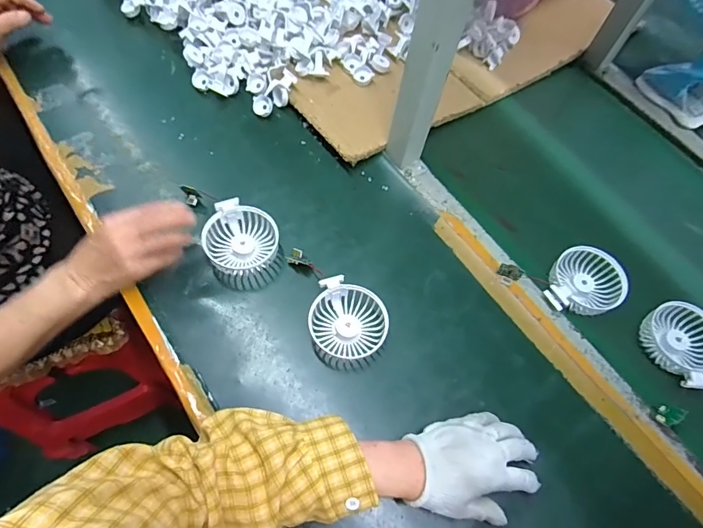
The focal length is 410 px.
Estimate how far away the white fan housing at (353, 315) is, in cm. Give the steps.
Endpoints: (340, 275), (340, 366)
Real span ≈ 10.8 cm
Span in pixels = 366 − 275 = 91 px
Distance = focal length × real span ÷ span in pixels = 410 × 10.8 ÷ 91 = 48.7 cm
